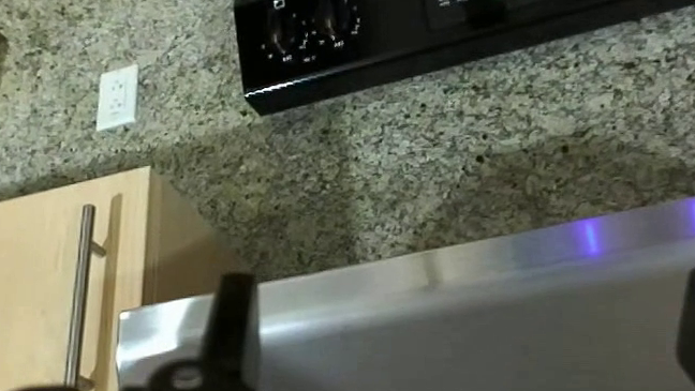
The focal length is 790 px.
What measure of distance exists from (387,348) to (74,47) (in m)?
1.003

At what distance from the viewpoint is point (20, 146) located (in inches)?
47.91

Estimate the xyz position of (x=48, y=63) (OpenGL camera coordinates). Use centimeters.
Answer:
(-49.2, 21.7, -129.2)

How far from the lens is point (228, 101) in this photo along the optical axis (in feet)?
3.757

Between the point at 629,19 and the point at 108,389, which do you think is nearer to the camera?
the point at 108,389

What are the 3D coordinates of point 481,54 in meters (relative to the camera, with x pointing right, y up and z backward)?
(0.171, 0.182, -1.024)

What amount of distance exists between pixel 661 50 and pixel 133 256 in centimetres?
69.0

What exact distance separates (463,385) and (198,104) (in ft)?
2.533

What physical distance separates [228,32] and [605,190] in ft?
2.011

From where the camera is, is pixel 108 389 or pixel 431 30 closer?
pixel 108 389

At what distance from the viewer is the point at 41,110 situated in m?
1.244

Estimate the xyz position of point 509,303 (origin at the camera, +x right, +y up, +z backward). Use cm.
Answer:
(9.2, -6.2, -44.7)

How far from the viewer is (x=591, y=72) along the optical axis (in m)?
1.004

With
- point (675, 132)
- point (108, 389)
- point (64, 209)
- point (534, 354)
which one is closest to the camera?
point (534, 354)

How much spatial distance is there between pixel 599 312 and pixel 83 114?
0.963 metres

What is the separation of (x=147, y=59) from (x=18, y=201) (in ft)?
1.687

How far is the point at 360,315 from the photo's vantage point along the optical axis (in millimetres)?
460

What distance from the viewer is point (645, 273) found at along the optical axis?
431 millimetres

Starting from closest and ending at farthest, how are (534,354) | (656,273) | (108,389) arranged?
(656,273) → (534,354) → (108,389)

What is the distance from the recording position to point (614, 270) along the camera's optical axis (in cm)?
43.2

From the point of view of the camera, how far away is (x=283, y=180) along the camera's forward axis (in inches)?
41.51

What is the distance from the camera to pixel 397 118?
41.44 inches

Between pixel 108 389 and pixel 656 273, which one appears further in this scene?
pixel 108 389
